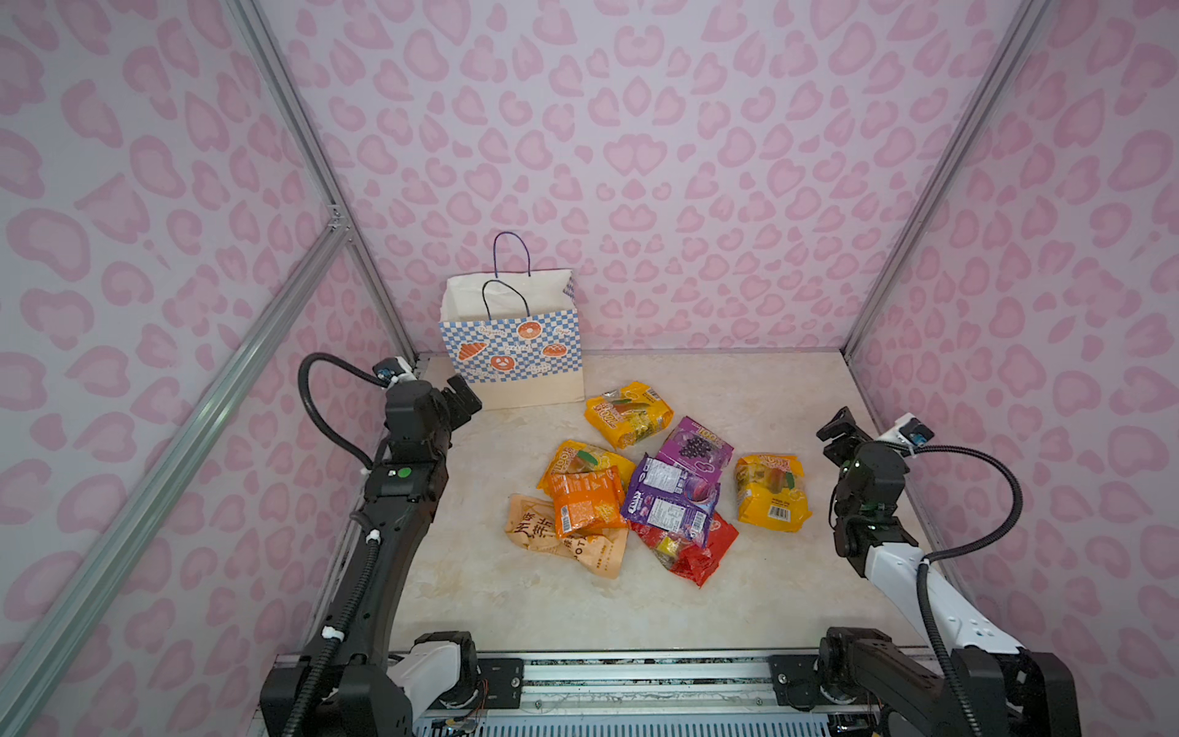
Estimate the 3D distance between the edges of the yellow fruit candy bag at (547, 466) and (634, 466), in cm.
18.3
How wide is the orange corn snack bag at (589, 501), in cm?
14.3
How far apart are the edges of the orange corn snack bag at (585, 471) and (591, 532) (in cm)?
11.3
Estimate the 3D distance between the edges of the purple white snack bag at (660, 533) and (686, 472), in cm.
12.9
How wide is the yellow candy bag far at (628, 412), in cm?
17.1
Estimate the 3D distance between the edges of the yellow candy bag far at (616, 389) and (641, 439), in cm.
14.4
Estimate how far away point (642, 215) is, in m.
0.981
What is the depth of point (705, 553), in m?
0.838
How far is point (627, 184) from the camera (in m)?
0.932
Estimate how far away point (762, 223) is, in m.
0.991
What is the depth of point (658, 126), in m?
0.846
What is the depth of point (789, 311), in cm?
117.1
